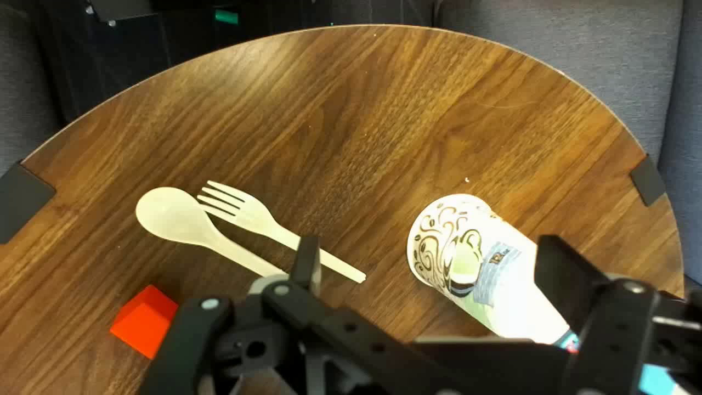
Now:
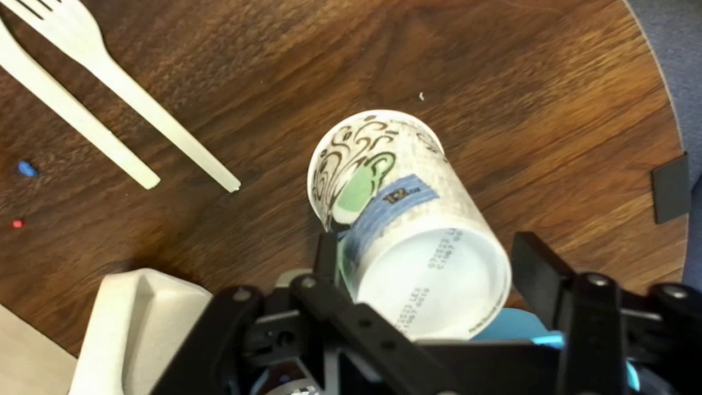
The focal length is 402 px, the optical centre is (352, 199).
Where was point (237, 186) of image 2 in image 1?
[363, 278]
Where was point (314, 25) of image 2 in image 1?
[391, 161]
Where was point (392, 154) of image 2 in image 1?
[475, 230]
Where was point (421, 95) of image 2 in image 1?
[466, 179]
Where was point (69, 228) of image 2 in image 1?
hidden
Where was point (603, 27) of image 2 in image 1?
[566, 100]
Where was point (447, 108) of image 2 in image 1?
[485, 181]
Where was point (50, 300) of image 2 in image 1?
out of view
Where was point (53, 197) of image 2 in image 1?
hidden
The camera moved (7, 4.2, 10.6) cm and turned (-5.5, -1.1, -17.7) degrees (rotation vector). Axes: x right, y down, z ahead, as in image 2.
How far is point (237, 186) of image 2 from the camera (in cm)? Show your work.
Same point in image 1: (363, 278)
Lens distortion: small
Without the rotation = (363, 278) rotated by (5.5, 1.1, 17.7) degrees = (352, 240)
Disparity in x = 352 - 237 = 115 px
Pixels from centre = 352 - 352 = 0 px
Depth = (focal length * move right - pixels from centre * move ahead) / disparity = (402 * 7 - 0 * 10.6) / 115 = (2814 - 0) / 115 = 2814 / 115 = 24.5 cm
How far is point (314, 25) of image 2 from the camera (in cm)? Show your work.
Same point in image 1: (391, 161)
Lens distortion: small
Without the rotation = (391, 161) rotated by (5.5, 1.1, 17.7) degrees = (415, 137)
Disparity in y = 137 - 25 = 112 px
Pixels from centre = 137 - 199 = -62 px
Depth = (focal length * move down - pixels from centre * move ahead) / disparity = (402 * 4.2 - (-62) * 10.6) / 112 = (1688.4 - (-657.2)) / 112 = 2345.6 / 112 = 20.9 cm
